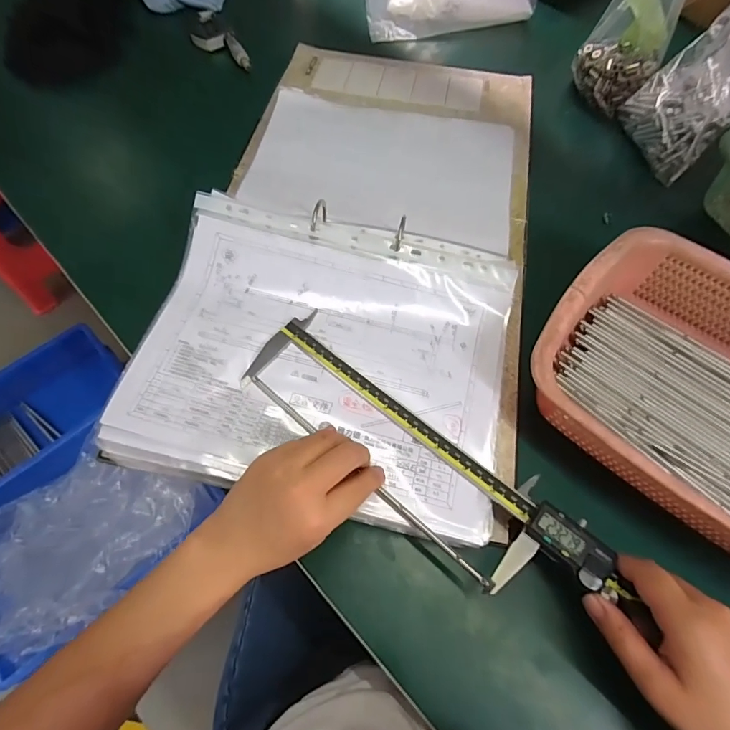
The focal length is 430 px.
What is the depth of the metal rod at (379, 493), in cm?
33.0
